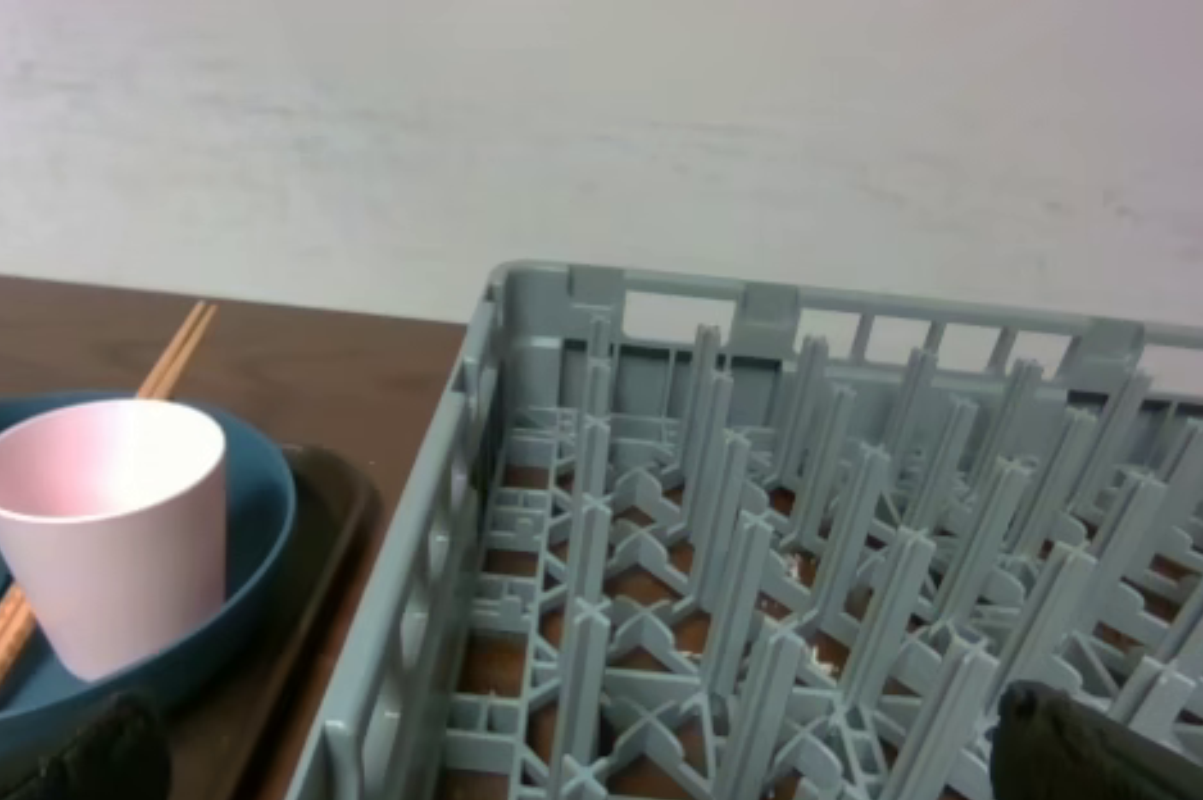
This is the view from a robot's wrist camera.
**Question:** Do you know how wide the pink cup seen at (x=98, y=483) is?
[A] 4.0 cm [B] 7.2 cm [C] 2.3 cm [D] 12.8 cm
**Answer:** B

